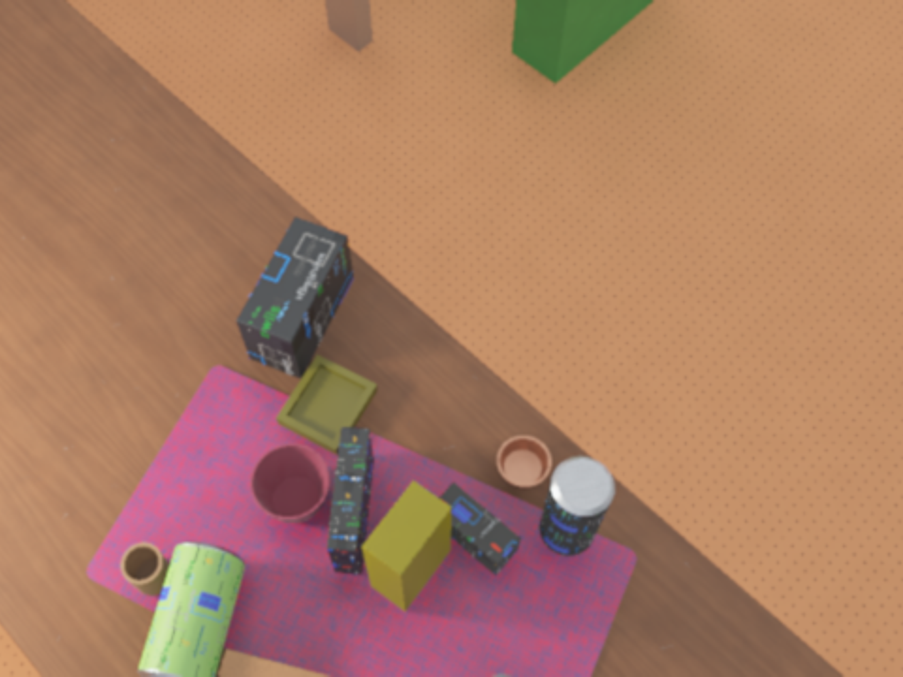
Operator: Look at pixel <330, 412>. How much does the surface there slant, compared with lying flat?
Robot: 0 deg.
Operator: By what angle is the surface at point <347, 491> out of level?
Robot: 0 deg.
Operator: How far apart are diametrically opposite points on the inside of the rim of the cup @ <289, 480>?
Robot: 7 centimetres.
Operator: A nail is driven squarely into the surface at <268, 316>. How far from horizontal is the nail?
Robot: 90 deg.
